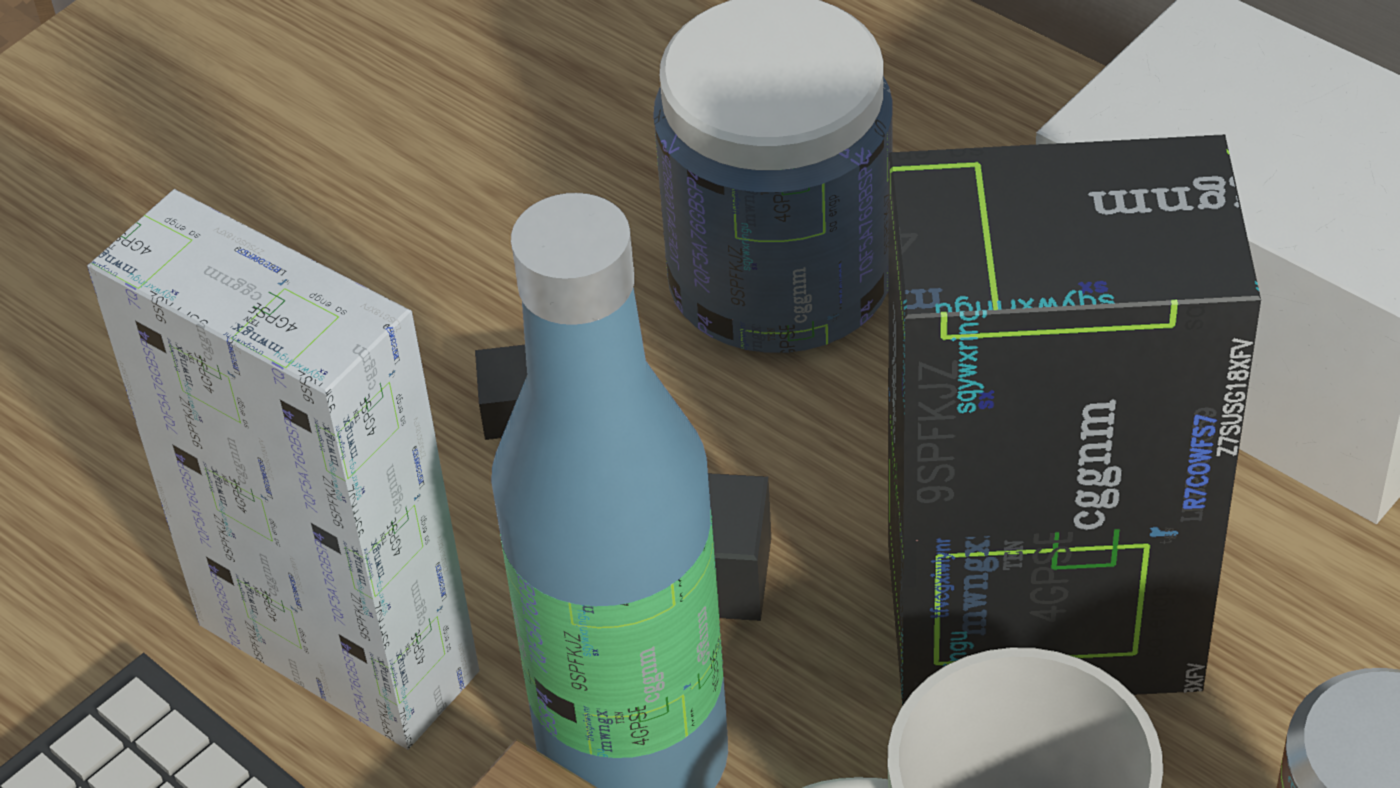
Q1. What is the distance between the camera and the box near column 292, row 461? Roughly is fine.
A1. About 791 millimetres.

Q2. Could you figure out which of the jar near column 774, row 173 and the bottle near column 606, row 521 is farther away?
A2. It's the jar.

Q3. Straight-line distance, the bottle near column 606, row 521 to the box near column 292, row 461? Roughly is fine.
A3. Roughly 102 millimetres.

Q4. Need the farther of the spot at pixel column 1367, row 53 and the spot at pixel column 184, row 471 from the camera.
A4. The more distant is the spot at pixel column 1367, row 53.

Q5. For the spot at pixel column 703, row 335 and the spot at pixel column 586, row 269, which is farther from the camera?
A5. My answer is the spot at pixel column 703, row 335.

